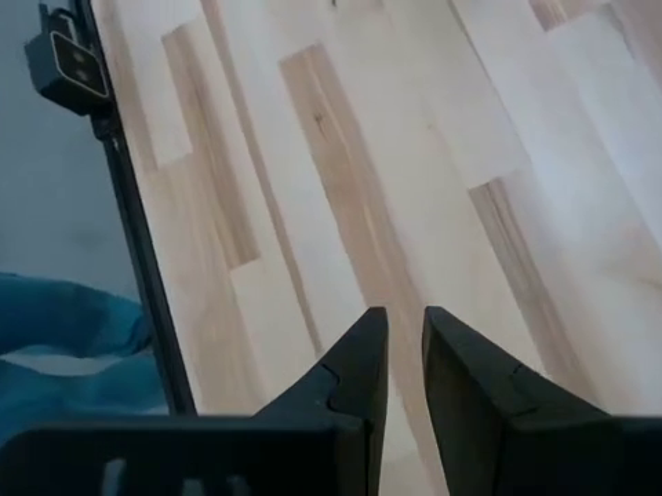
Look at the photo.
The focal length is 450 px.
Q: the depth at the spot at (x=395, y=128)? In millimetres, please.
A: Roughly 311 millimetres from the viewpoint.
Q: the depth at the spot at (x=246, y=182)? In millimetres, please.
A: Roughly 345 millimetres from the viewpoint.
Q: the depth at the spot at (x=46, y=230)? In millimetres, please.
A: Roughly 1413 millimetres from the viewpoint.
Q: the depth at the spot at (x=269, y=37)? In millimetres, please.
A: Roughly 356 millimetres from the viewpoint.
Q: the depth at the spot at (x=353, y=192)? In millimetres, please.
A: Roughly 315 millimetres from the viewpoint.
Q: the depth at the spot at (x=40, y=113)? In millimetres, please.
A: Roughly 1492 millimetres from the viewpoint.
